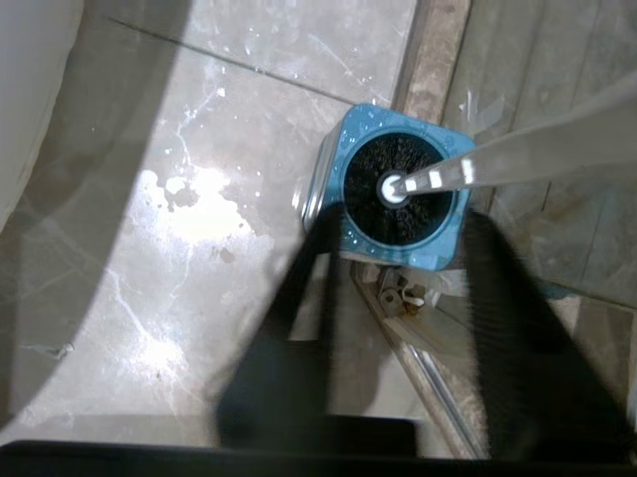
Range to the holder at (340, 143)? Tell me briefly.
The depth of the holder at (340, 143) is 28.3 cm.

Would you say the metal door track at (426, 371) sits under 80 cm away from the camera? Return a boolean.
True

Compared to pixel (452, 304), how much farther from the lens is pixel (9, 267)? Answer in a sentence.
The front-to-back separation from pixel (452, 304) back to pixel (9, 267) is 11.9 cm.

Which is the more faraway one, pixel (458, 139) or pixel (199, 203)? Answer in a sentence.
Between pixel (458, 139) and pixel (199, 203), the one lying at greater depth is pixel (199, 203).

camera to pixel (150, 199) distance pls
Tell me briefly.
The range from the camera to pixel (150, 199) is 44.6 cm.

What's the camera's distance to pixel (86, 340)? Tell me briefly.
The photo places pixel (86, 340) at a depth of 45.0 cm.

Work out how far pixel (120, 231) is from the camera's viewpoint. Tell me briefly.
The photo places pixel (120, 231) at a depth of 44.6 cm.

